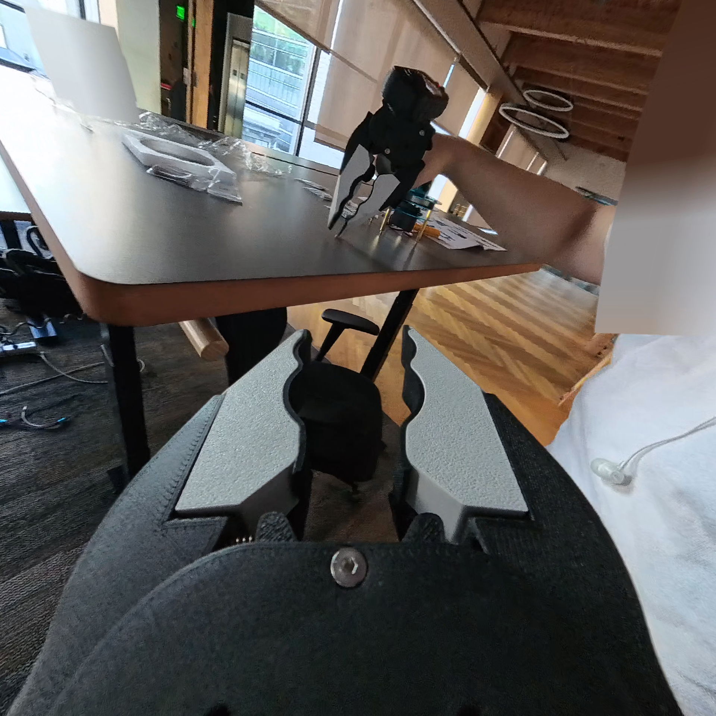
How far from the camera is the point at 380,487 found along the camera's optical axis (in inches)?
58.02

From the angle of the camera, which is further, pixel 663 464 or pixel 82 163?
pixel 82 163

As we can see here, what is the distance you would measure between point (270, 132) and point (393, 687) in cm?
475.4

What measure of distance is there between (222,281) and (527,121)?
6047 mm

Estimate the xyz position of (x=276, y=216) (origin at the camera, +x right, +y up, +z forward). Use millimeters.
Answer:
(-106, 185, 391)

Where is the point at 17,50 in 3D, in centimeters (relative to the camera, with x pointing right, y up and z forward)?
(-247.6, 223.2, 218.3)

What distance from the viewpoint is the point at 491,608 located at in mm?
45

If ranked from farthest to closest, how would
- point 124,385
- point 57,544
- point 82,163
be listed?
1. point 57,544
2. point 124,385
3. point 82,163

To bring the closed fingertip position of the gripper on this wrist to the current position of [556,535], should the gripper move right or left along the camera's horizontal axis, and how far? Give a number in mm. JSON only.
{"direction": "right", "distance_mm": 39}

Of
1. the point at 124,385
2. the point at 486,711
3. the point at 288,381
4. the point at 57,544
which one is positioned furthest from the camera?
the point at 57,544

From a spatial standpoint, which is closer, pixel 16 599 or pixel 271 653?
pixel 271 653

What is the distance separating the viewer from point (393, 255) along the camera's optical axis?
440 millimetres

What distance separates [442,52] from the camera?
14.433 ft

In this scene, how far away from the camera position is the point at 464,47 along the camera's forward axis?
172.67 inches

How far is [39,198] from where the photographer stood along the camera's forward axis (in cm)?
22.3

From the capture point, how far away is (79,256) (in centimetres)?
18.6

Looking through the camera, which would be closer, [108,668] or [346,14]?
[108,668]

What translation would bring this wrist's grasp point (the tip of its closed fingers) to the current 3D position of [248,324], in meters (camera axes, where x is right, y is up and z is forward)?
(-0.322, 0.083, 0.735)

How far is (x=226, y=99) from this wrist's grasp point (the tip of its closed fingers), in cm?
456.0

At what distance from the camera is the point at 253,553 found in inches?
2.04

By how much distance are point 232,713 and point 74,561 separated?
1367 mm

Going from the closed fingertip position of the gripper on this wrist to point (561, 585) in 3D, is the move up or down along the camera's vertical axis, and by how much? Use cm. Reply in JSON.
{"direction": "down", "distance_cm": 5.3}

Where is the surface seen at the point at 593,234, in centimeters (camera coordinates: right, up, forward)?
(30.6, 16.0, 39.0)

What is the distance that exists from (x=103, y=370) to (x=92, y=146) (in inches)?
58.43

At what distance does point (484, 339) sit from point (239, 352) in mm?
3144

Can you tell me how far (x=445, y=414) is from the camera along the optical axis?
3.37 inches

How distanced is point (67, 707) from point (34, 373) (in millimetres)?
1929
